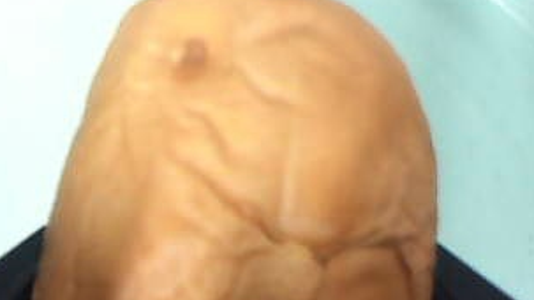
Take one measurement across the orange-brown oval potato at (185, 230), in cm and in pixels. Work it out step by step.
Physical span ≈ 4.6 cm
Opposite edges: (48, 230), (434, 230)
Span in the image = 434 - 48 = 386 px
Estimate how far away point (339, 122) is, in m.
0.093
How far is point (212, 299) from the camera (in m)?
0.081
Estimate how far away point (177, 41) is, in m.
0.099
